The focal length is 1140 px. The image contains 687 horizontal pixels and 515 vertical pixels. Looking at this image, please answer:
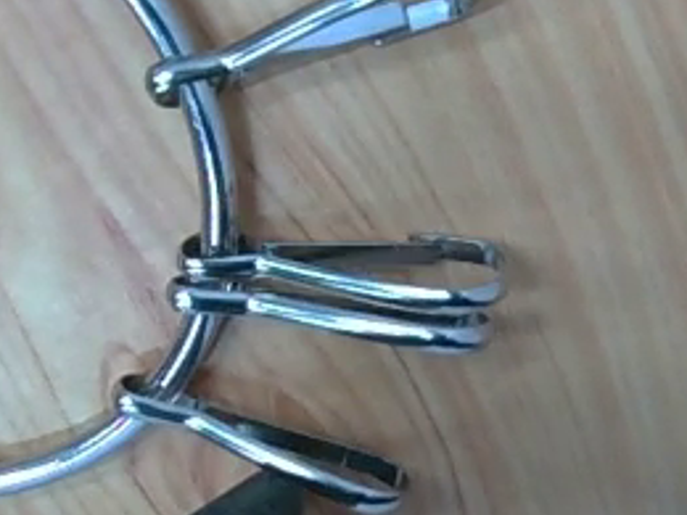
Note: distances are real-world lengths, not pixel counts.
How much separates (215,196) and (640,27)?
2.09 inches

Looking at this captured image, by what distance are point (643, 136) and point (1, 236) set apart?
3.11 inches

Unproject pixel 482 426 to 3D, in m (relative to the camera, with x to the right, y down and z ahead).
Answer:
(0.018, 0.022, 0.146)

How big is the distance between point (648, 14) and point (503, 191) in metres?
0.03

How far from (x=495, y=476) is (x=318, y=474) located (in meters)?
0.02

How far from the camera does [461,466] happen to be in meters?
0.15

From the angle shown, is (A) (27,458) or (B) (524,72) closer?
(B) (524,72)

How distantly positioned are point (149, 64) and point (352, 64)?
0.93 inches

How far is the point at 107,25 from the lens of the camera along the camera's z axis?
13.9cm

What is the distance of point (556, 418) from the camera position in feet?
0.47

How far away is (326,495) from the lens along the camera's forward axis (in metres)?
0.15

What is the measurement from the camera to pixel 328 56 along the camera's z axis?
135mm

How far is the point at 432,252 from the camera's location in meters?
0.14

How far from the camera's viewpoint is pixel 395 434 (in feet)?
0.49

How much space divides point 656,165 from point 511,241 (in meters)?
0.02

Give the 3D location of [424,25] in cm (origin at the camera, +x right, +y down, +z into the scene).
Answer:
(1.0, -2.6, 13.1)

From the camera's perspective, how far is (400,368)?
0.14 m

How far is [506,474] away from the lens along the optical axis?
0.483 ft

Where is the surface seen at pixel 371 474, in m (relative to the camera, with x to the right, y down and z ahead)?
(0.004, 0.028, 0.149)
